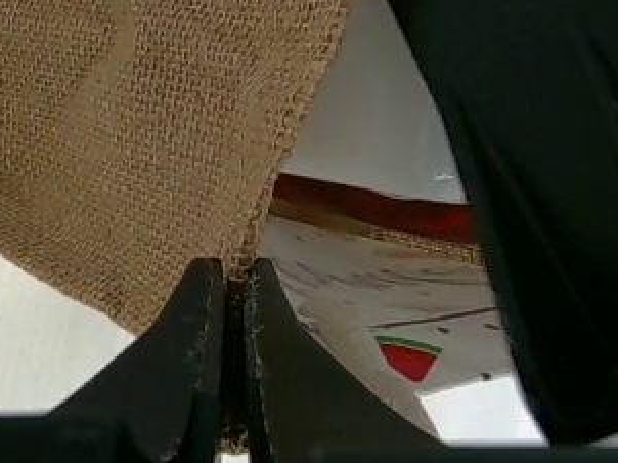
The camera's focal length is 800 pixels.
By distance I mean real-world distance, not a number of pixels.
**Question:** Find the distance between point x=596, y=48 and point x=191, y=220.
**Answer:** They're about 0.083 metres apart.

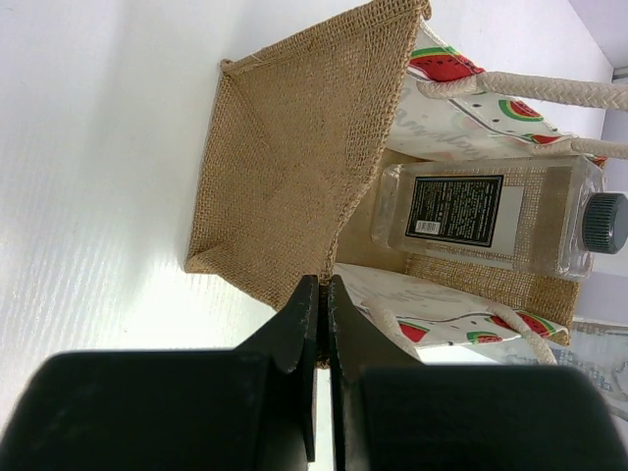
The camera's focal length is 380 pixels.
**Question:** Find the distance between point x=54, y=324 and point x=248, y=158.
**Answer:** They're about 0.140 metres apart.

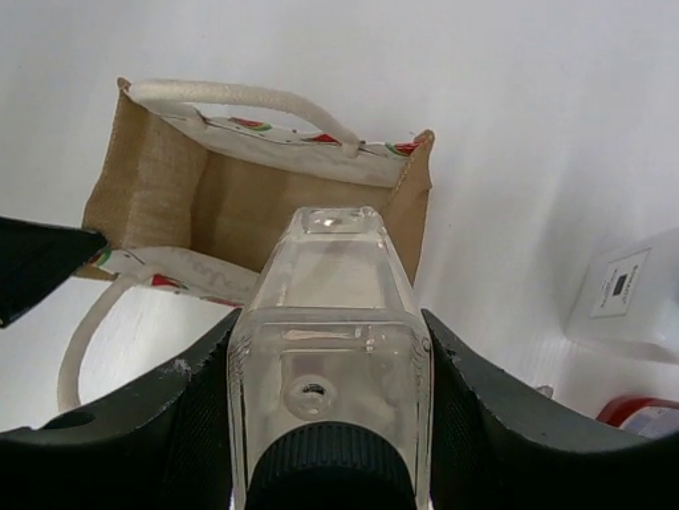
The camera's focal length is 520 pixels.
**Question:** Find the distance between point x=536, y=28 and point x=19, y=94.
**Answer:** They're about 0.516 metres apart.

